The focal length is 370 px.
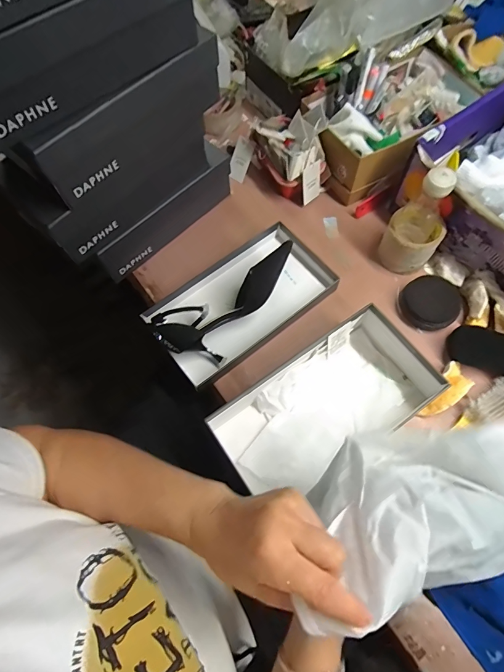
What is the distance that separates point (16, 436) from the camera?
1.068ft

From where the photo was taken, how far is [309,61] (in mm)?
711

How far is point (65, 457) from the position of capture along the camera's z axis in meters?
0.338

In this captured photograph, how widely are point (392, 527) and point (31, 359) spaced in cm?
139.0

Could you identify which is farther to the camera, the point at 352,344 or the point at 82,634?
the point at 352,344

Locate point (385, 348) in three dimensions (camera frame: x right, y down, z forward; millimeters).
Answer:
(214, 20, 587)

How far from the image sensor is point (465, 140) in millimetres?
686

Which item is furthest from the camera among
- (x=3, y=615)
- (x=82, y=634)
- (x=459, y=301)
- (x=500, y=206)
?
(x=459, y=301)

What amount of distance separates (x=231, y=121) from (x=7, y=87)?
1.864ft

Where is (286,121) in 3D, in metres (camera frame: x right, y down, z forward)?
(0.070, -0.439, 0.748)

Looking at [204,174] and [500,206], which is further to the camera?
[204,174]

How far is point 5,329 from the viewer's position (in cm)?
134.8

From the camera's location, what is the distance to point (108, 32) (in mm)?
405

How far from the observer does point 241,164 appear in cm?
74.1

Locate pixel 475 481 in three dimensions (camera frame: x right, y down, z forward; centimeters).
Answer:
(21.0, 13.6, 34.2)

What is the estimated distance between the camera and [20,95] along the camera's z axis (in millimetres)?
368

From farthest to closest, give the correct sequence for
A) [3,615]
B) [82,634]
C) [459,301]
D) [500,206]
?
1. [459,301]
2. [500,206]
3. [82,634]
4. [3,615]

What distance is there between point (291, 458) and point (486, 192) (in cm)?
49.6

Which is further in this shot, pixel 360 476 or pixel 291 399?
pixel 291 399

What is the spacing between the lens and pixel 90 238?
55.1 cm

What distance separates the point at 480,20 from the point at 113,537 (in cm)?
108.8

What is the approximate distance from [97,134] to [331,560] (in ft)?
1.683

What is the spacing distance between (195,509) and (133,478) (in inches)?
2.75
